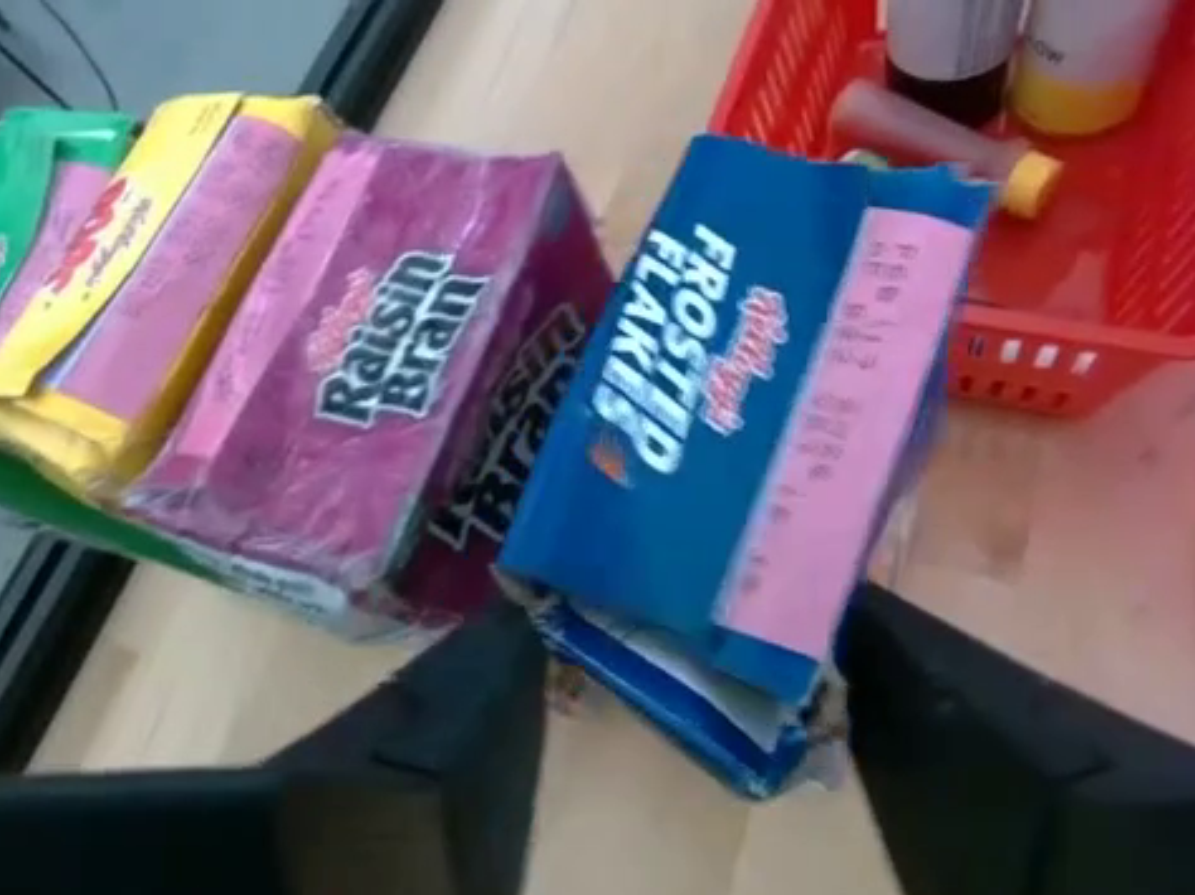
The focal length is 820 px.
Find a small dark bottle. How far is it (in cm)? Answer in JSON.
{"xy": [944, 61], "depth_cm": 22.1}
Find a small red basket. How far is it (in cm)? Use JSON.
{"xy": [1100, 281], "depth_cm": 21.3}
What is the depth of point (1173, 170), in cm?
19.2
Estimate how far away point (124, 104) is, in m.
1.948
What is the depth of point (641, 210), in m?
0.265
